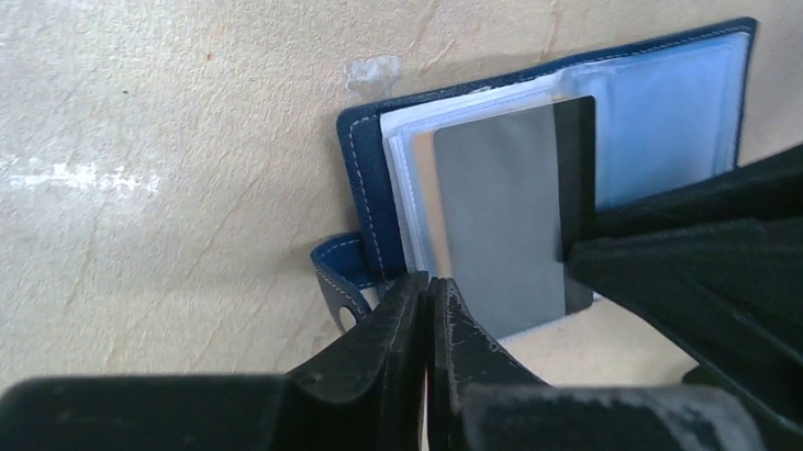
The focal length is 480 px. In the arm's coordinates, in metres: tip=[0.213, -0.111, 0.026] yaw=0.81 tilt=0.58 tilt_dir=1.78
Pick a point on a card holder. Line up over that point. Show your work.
Card holder: pixel (358, 260)
Where the gripper would land: (422, 270)
Gap right in the image: about -0.020 m
Gap up in the image: about 0.005 m
Image right, in the arm's axes = (cos(yaw), sin(yaw)) = (cos(0.81), sin(0.81)) = (0.689, 0.724)
Image up, in the arm's axes = (-sin(yaw), cos(yaw)) = (-0.724, 0.689)
Move = gap right * image right + gap up * image up = -0.020 * (0.689, 0.724) + 0.005 * (-0.724, 0.689) = (-0.017, -0.011) m
New position = tip + move = (0.213, -0.111) + (-0.017, -0.011) = (0.196, -0.122) m
Distance to move = sqrt((-0.017)^2 + (-0.011)^2) = 0.02025 m
Lined up before moving (within 0.02 m)? 0.02025 >= 0.02, so no
